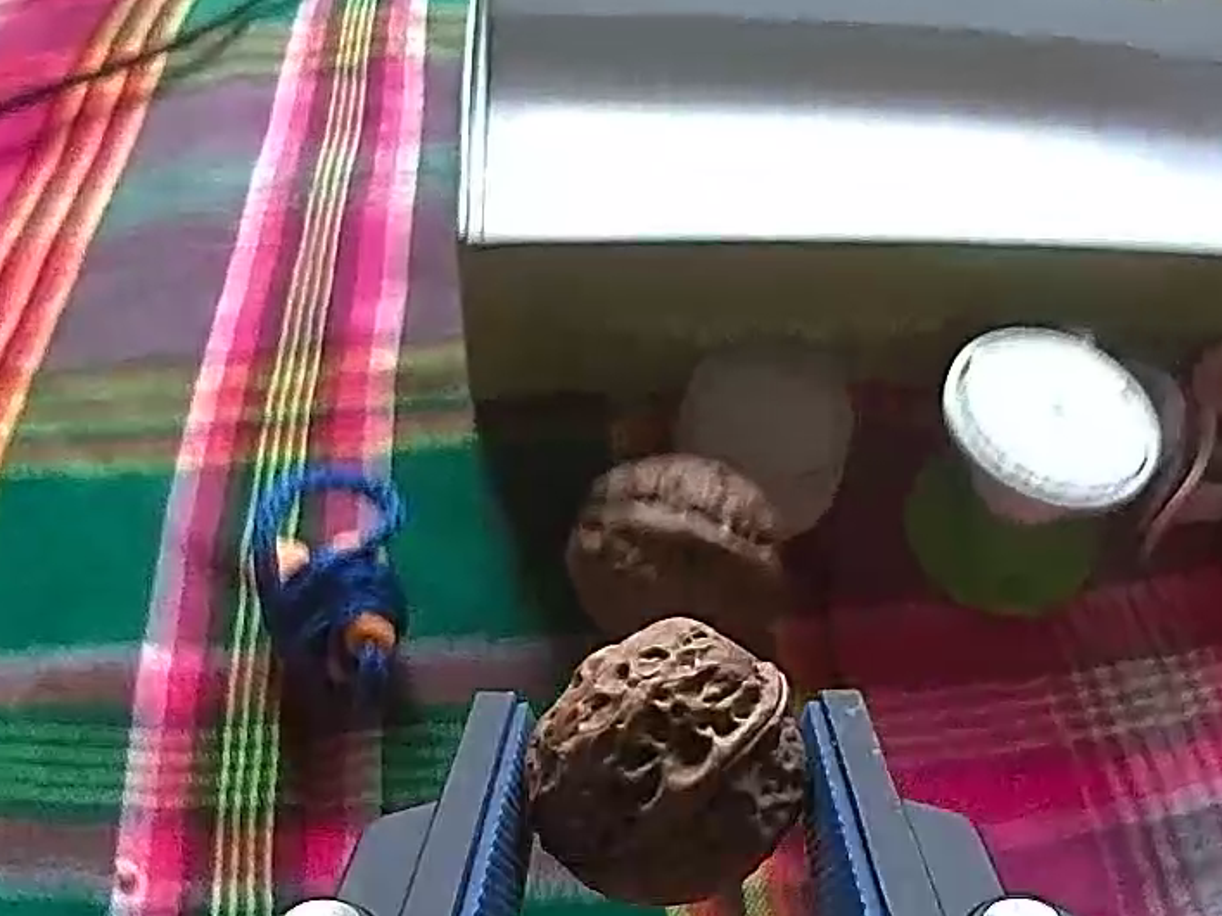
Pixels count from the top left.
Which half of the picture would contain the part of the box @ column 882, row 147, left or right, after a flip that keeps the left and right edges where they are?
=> Right
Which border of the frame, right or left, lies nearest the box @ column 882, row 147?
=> Right
